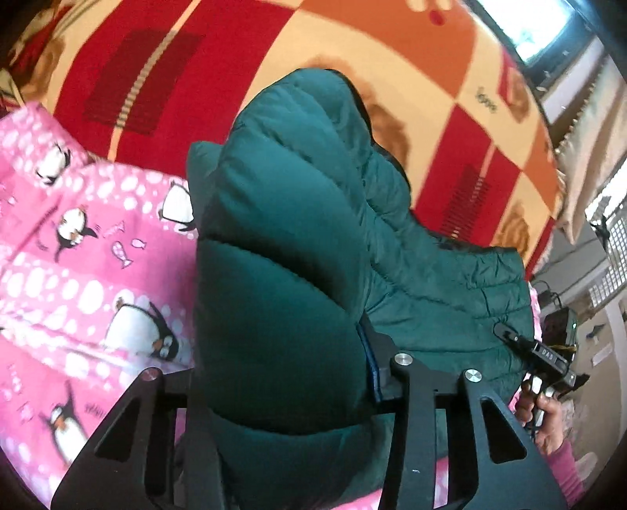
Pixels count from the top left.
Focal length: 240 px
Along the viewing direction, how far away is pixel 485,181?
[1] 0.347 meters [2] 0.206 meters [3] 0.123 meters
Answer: 1
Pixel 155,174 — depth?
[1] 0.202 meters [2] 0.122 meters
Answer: 1
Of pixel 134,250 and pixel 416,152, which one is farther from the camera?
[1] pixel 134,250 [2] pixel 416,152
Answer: 2
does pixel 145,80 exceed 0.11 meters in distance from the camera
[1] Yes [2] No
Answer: 1
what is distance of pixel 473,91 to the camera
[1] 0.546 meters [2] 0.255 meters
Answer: 2
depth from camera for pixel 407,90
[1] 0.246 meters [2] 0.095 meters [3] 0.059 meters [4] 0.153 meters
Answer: 1
